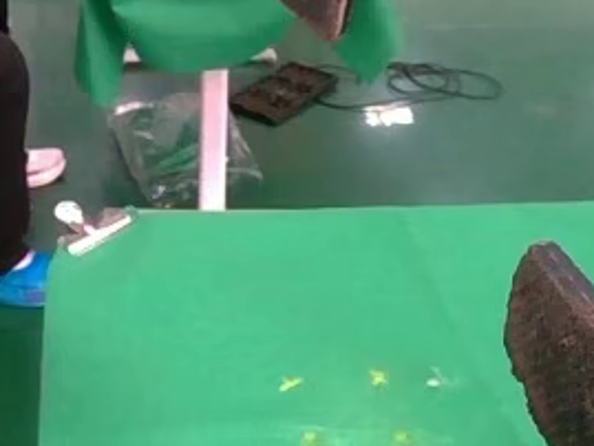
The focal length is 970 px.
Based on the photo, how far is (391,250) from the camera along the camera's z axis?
895 mm

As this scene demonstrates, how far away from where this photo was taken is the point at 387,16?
76.82 inches

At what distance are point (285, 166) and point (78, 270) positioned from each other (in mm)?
1653

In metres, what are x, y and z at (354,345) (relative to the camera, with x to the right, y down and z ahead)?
(0.042, 0.097, 0.781)

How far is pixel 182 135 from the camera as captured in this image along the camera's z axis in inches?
100.70

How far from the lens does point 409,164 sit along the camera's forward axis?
252.0cm

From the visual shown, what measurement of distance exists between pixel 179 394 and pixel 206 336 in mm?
69

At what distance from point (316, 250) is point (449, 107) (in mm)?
1961

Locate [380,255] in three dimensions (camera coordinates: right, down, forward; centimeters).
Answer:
(7.1, 2.9, 88.9)

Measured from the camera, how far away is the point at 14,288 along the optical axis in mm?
1895

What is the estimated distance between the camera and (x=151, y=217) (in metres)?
0.904

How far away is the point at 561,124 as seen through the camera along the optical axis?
107.01 inches

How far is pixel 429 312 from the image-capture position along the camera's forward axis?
826mm

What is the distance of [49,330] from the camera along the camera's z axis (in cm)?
76.2

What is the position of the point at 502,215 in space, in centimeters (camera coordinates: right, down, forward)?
(19.0, -0.8, 96.5)
